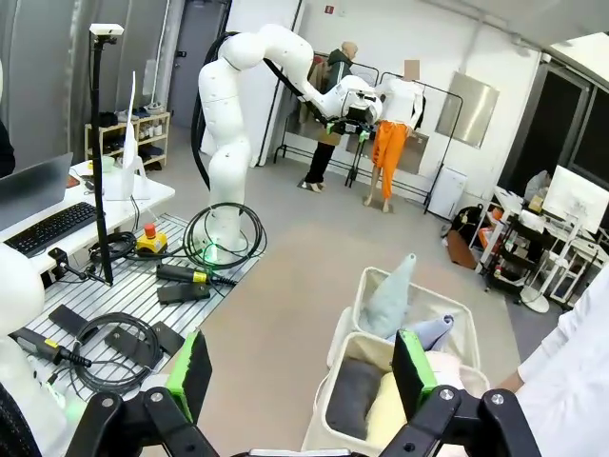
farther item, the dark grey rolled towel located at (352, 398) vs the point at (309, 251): The point at (309, 251).
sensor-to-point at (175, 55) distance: 4.2 metres.
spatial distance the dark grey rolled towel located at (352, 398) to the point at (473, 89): 4.4 metres.
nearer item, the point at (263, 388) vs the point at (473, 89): The point at (263, 388).
